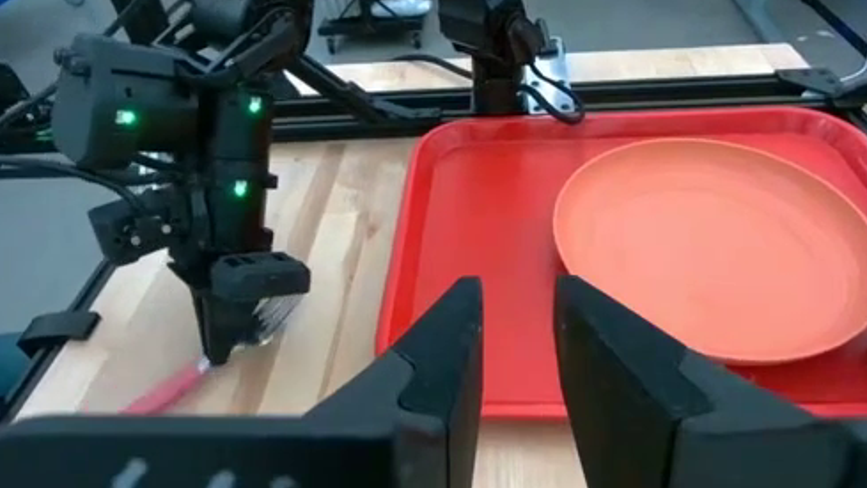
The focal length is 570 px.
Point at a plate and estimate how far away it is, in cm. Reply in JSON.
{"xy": [702, 229], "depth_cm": 49.4}
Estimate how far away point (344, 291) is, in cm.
48.1
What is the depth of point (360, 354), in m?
0.433
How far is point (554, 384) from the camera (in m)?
0.398
